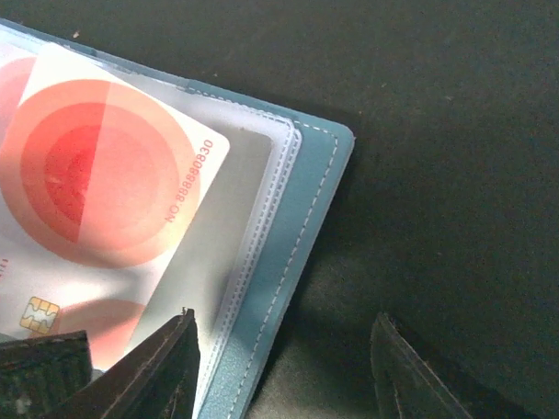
Compute the depth of the point at (x=186, y=235) in camera coordinates. Tell me briefly.
About 10.8 cm.

camera to the point at (x=208, y=67) distance pls
Tell me briefly.
11.9 cm.

the depth at the point at (x=495, y=225)? Tell me briefly.
Roughly 9.2 cm from the viewpoint.

